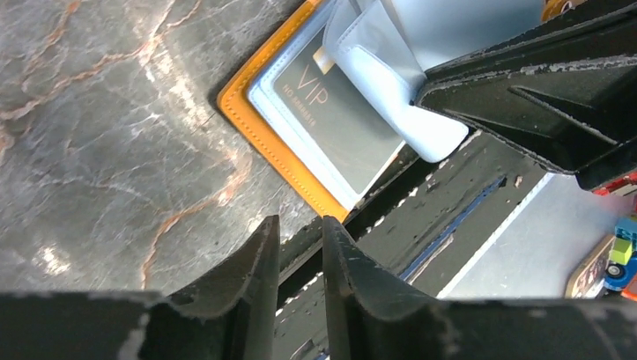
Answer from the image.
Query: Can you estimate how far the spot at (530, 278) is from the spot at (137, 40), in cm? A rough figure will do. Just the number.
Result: 49
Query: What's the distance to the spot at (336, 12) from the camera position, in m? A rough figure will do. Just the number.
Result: 0.15
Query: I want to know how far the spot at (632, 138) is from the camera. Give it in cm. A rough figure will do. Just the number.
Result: 15
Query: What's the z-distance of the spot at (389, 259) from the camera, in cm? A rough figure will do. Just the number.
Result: 26
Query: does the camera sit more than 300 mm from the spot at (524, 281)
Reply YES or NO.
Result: YES
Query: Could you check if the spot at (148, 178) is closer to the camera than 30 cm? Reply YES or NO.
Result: YES
